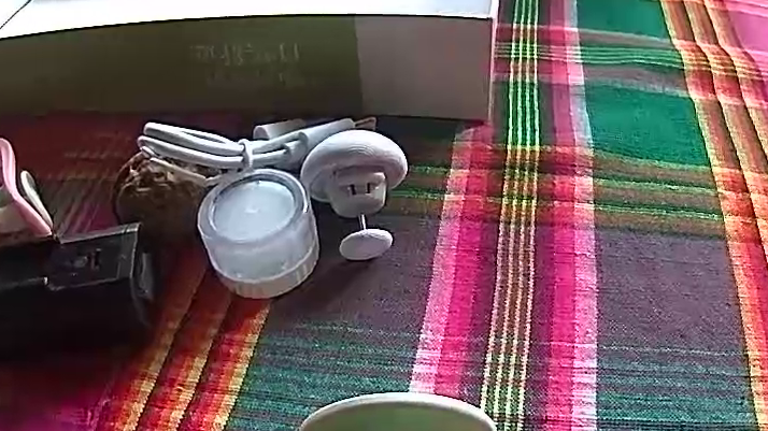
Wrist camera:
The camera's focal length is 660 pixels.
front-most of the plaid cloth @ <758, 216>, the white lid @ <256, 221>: white lid
